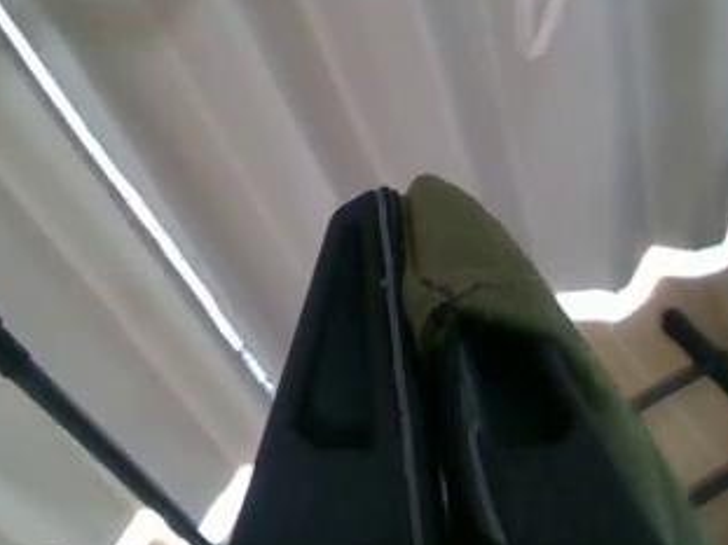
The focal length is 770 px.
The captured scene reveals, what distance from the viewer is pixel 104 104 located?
2.542 ft

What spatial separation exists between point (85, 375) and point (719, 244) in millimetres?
1060

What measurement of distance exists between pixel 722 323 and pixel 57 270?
1.027m

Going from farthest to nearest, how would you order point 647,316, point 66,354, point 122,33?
point 647,316
point 66,354
point 122,33

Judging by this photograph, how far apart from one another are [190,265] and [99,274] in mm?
112

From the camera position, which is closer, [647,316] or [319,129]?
[319,129]

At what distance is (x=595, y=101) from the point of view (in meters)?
1.028

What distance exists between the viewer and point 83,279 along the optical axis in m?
0.935

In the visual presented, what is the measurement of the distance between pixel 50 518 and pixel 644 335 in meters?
1.025

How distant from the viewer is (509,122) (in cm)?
101.0

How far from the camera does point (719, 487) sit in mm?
1104

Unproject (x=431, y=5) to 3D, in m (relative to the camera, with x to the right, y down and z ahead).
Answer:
(0.074, -0.300, 0.846)

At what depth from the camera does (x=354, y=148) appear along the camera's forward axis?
3.124 feet

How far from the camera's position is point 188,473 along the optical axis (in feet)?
4.020

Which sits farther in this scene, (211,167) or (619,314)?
(619,314)

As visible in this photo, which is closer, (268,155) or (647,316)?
(268,155)

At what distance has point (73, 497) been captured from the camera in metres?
1.203

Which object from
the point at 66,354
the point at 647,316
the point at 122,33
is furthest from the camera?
the point at 647,316

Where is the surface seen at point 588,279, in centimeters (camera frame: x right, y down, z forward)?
(37.3, 1.1, 128.5)

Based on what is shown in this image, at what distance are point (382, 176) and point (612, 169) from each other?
1.193 ft

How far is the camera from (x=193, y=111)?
846 mm

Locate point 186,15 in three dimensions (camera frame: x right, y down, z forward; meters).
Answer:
(-0.184, -0.264, 0.764)

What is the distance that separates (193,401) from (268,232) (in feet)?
1.038
